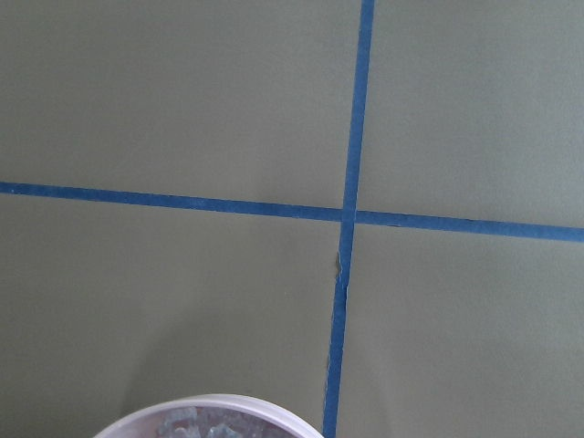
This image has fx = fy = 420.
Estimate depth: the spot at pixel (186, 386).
It's 32.7 cm away.
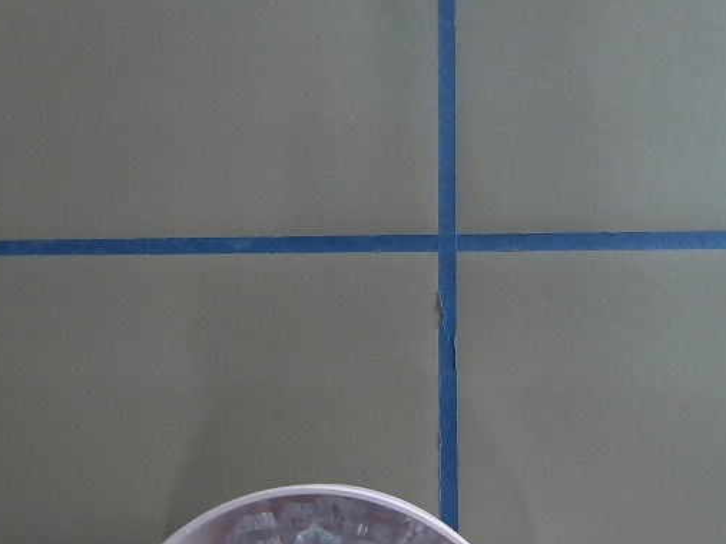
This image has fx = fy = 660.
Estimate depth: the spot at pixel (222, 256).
It's 39.5 cm away.
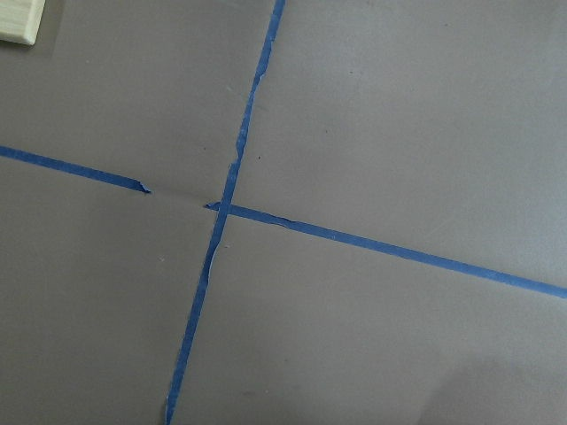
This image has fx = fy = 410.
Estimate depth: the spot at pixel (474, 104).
It's 42.7 cm away.
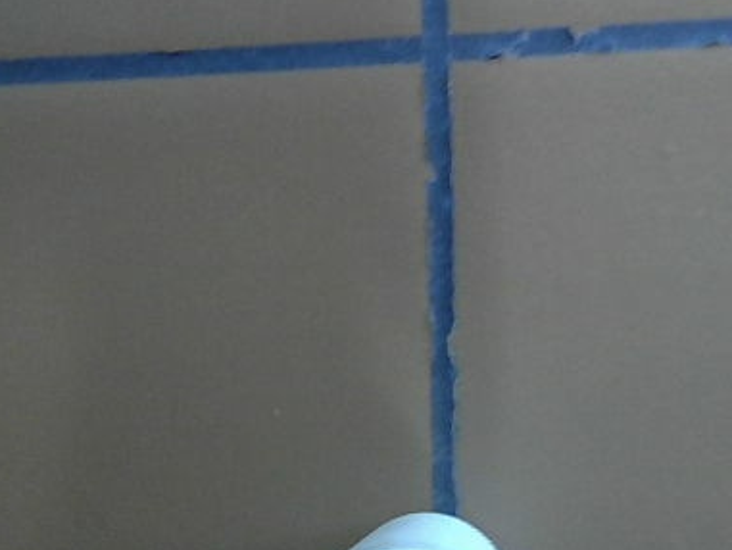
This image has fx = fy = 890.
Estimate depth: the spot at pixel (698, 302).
It's 30.2 cm away.
